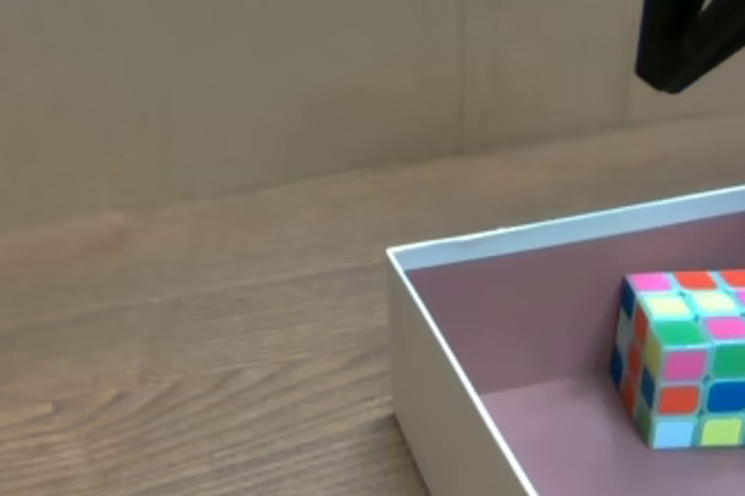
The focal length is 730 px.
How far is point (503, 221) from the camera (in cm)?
51.3
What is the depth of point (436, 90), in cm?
59.4
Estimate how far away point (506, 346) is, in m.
0.341
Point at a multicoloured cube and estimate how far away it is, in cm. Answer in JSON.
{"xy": [712, 348], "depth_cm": 28.6}
